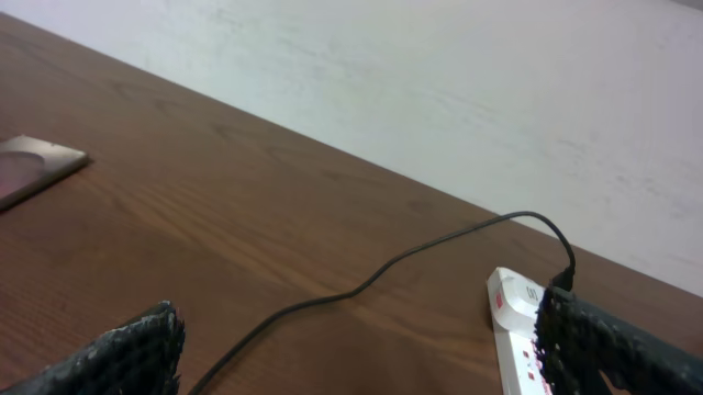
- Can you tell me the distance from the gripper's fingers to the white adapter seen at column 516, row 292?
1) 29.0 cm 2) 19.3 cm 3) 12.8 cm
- 1
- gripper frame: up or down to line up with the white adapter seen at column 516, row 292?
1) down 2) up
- 1
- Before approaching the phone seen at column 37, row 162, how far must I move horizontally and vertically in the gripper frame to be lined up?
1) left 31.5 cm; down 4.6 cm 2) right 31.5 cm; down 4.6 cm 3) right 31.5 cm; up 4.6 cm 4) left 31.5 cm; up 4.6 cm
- 1
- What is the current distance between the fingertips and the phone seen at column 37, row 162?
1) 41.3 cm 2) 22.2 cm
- 1
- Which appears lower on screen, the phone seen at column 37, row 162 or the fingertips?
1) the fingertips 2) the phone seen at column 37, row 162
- 1
